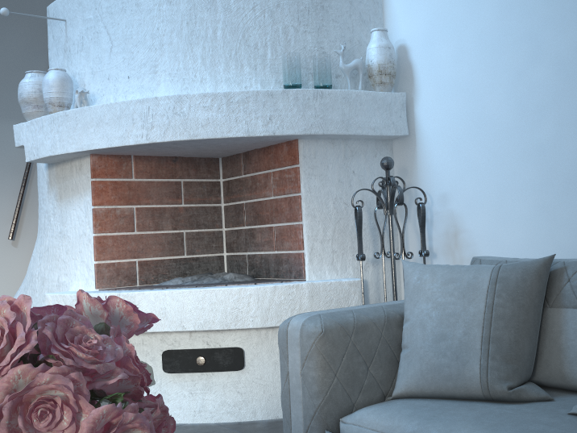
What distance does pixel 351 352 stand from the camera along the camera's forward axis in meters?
2.34

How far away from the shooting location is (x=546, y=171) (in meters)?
3.03

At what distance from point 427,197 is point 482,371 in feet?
5.26

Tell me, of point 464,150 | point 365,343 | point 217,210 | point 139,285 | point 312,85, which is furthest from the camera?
point 217,210

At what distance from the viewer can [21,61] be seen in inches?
294

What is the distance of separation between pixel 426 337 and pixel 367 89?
1.84 m

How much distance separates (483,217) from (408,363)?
4.10 feet

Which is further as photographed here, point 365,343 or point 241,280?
point 241,280

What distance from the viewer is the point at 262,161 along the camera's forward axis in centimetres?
386

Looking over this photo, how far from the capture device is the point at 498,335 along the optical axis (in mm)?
2165

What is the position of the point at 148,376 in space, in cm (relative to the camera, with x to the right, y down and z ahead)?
(-12, 14, 64)

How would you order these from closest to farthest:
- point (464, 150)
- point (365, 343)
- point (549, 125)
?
point (365, 343) < point (549, 125) < point (464, 150)

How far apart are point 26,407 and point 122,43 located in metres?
3.45

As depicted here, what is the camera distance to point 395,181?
332 centimetres

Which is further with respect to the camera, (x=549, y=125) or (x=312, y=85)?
(x=312, y=85)

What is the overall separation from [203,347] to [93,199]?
98cm

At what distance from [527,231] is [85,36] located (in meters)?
2.52

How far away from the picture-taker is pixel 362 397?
2.34 metres

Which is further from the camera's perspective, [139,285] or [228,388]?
[139,285]

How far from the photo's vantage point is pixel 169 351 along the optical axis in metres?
3.56

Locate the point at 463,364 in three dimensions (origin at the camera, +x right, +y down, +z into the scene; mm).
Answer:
(533, 451, 2161)

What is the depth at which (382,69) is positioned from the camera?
3617 mm

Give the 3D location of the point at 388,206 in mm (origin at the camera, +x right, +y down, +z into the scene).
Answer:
(478, -50, 3386)
